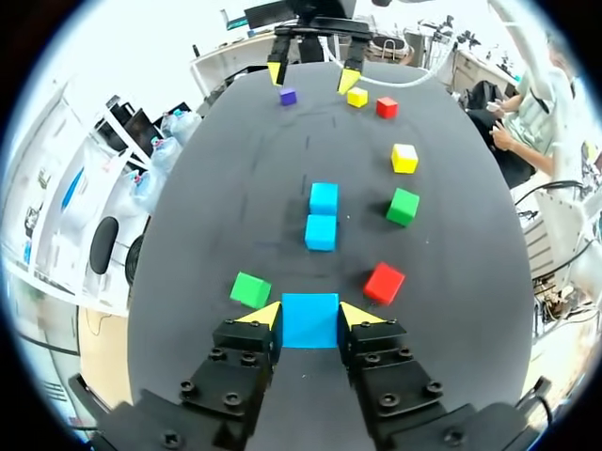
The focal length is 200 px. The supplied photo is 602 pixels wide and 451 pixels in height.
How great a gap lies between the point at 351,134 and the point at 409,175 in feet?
0.40

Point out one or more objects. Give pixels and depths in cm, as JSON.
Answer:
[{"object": "blue cube", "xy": [309, 325], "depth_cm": 9.7}]

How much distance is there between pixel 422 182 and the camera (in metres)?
0.25

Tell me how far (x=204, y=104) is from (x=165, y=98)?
58.5 centimetres

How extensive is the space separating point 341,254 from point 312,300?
124 mm

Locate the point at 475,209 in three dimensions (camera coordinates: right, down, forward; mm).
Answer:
(246, -31, 217)

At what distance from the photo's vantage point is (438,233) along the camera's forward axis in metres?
0.21

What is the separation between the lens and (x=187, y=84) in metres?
1.62

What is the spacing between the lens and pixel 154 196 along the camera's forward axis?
1004 millimetres

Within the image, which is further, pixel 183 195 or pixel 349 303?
pixel 183 195

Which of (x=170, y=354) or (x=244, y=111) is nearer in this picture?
(x=170, y=354)

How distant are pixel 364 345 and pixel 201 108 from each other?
2741 mm

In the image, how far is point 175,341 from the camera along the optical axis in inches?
7.74

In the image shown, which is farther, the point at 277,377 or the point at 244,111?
the point at 244,111

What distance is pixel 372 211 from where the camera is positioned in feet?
0.79

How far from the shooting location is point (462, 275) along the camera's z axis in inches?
7.34

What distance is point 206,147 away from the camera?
13.88 inches

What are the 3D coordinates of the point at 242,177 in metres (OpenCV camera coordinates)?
(-0.108, -0.084, 0.294)
